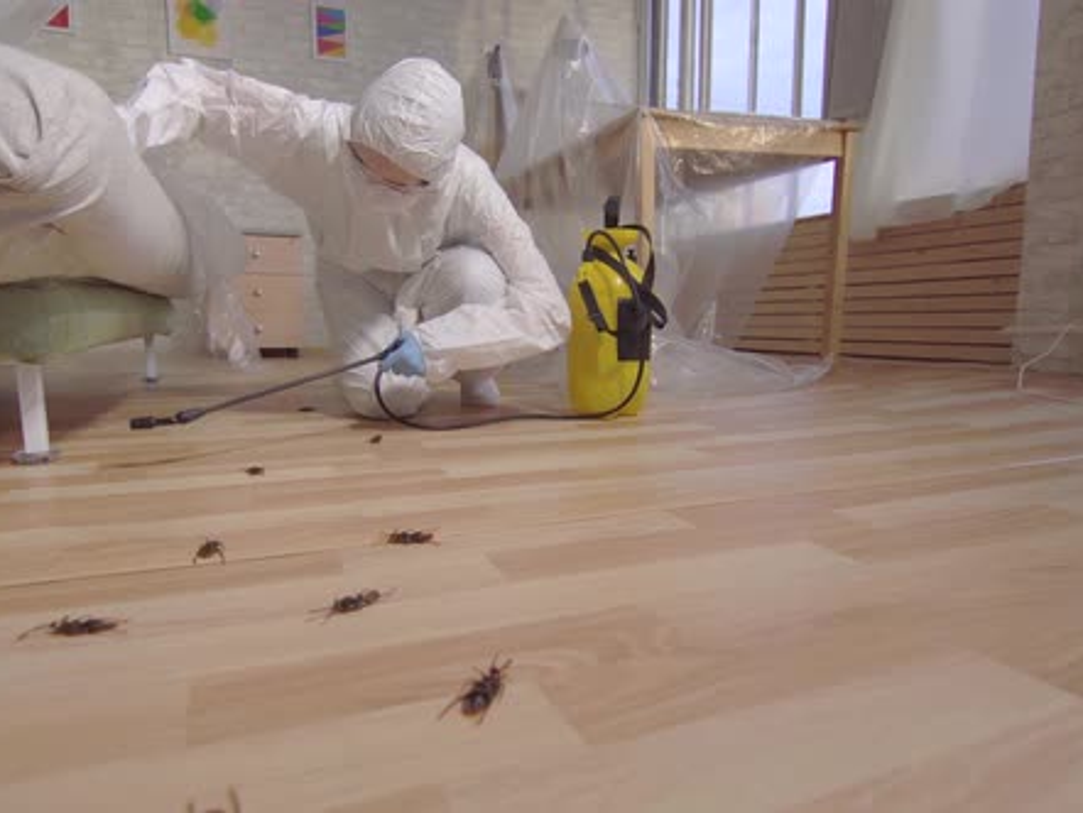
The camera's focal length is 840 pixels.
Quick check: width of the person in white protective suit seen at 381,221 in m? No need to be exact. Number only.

0.5

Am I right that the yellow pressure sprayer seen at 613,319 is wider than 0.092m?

yes

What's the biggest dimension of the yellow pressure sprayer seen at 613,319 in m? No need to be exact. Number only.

0.4

